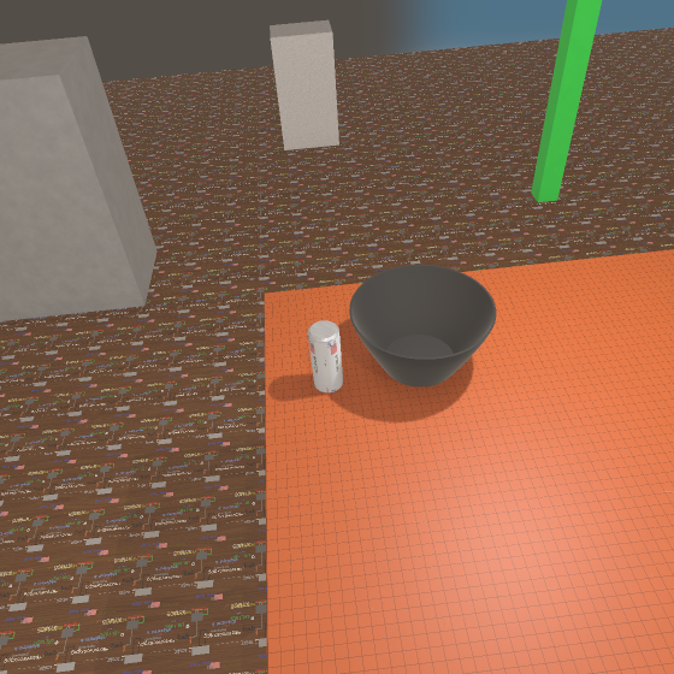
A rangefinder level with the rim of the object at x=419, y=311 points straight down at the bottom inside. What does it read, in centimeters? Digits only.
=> 12.6
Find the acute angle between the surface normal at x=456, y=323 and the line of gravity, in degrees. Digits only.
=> 65
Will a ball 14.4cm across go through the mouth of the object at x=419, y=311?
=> yes
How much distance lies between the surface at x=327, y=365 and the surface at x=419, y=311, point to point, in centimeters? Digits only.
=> 24.1
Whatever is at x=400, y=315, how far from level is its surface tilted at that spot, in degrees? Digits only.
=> 64
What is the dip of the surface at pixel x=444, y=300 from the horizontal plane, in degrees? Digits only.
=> 66
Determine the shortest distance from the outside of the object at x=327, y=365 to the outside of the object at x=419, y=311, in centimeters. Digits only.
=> 2.5
